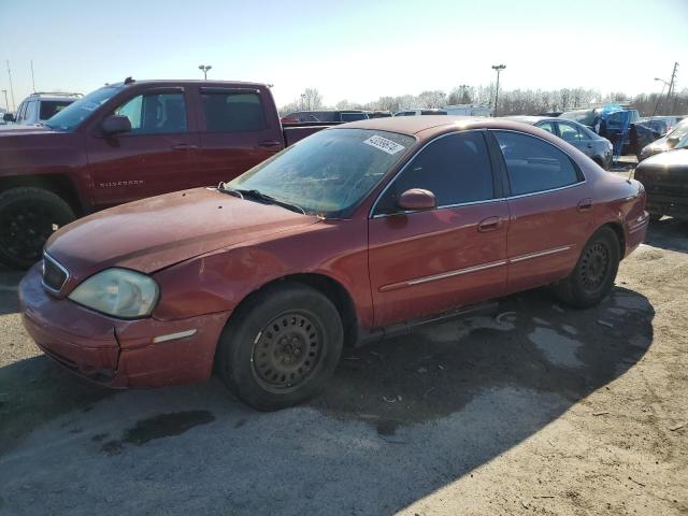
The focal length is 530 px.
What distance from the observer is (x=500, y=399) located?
10.8 feet

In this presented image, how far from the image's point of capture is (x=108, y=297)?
8.79 ft

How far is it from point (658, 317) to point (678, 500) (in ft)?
8.33

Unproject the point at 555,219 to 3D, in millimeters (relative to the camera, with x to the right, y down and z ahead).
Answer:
(1649, -298, 4152)

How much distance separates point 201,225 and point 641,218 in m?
4.16

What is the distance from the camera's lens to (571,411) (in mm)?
3172

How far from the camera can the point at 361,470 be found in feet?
8.47

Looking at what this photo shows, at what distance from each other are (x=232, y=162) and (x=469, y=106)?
3642 centimetres

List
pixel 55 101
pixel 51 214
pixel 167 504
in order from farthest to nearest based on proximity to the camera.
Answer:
pixel 55 101 > pixel 51 214 > pixel 167 504

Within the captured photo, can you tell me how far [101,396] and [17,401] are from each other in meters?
0.46

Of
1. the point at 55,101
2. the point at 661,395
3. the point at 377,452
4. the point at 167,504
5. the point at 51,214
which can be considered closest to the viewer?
the point at 167,504

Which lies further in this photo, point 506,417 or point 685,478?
point 506,417

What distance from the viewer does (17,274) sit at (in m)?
5.38

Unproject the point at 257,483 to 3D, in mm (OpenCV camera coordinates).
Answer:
(-403, 1048, 2475)

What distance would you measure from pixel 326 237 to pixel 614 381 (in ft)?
7.16

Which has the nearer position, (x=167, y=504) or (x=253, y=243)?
(x=167, y=504)

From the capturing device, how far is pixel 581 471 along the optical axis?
8.63ft

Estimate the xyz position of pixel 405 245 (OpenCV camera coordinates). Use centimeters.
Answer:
(39, -8, 333)

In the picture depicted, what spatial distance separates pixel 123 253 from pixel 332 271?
113cm

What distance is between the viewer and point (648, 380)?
141 inches

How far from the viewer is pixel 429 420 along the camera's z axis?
303 cm

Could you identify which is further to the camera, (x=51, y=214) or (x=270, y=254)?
(x=51, y=214)

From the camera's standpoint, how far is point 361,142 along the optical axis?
3783 millimetres
